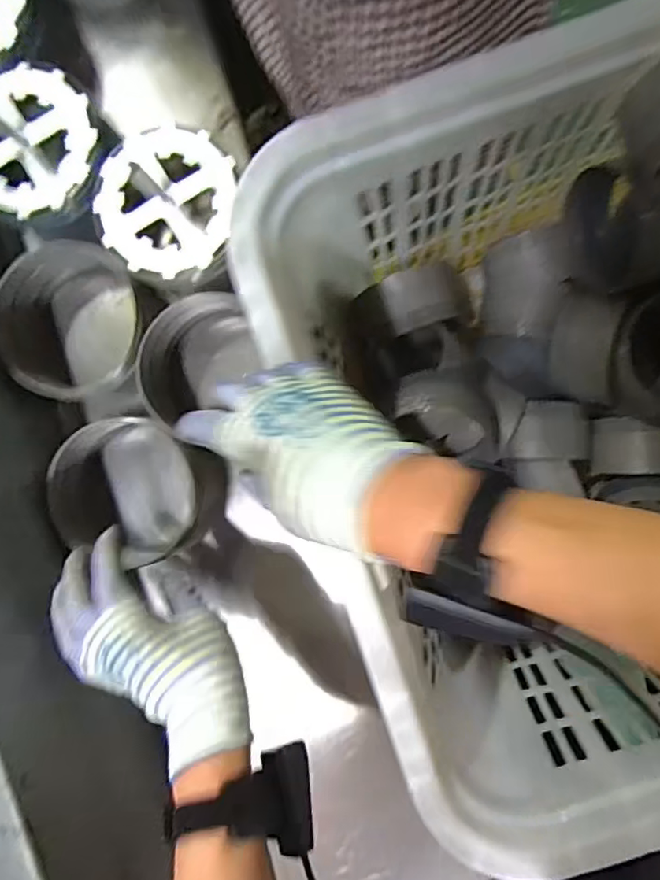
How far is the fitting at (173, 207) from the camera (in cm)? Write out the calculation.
Edge pixels: (166, 125), (167, 287)
True size ~ 13.8 cm
Size in pixels = sqrt((167 - 166)**2 + (287 - 125)**2) = 162 px
Focal length ~ 550 px
Depth = focal length * true size / size in pixels = 550 * 13.8 / 162 = 46.9 cm
